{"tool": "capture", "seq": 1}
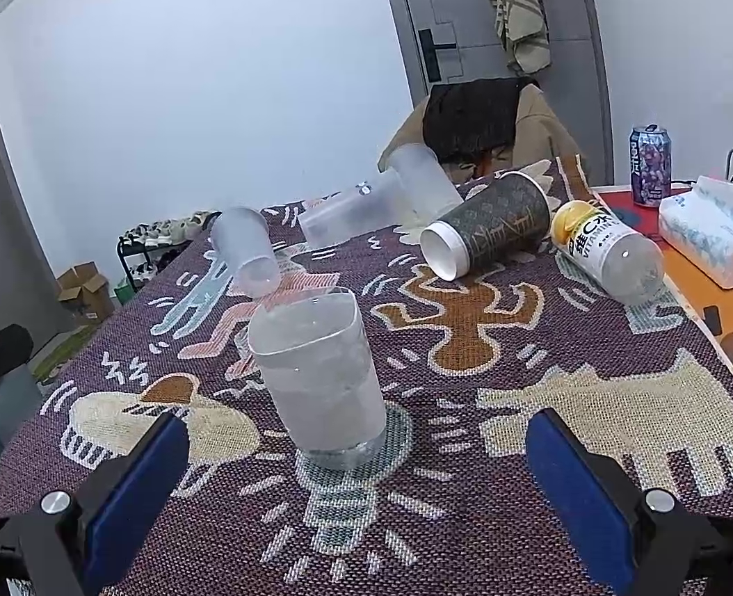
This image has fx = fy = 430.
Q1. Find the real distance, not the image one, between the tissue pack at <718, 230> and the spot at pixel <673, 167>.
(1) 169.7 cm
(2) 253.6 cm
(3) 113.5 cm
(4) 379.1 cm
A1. (3)

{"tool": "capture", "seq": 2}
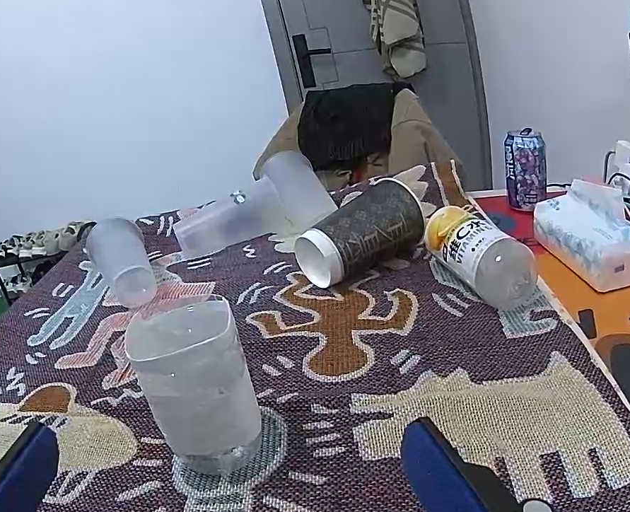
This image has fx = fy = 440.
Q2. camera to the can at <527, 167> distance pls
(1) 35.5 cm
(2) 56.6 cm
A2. (2)

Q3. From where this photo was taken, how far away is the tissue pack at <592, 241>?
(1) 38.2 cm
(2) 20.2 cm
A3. (1)

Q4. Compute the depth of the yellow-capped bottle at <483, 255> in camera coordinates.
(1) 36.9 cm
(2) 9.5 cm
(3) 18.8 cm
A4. (1)

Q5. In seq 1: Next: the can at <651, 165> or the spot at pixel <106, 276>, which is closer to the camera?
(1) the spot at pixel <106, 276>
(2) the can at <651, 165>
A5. (2)

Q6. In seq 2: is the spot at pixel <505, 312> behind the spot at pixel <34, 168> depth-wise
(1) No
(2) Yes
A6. (1)

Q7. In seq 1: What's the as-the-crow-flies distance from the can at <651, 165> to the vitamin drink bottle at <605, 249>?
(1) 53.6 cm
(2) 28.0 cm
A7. (2)

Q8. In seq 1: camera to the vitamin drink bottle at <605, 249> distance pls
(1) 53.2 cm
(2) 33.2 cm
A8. (2)

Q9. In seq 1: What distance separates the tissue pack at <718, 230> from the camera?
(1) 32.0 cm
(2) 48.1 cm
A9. (1)

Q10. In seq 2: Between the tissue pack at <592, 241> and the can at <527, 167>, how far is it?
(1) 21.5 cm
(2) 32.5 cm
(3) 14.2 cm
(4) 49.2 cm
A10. (1)

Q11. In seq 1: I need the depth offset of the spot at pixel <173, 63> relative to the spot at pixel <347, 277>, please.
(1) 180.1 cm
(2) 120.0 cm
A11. (2)

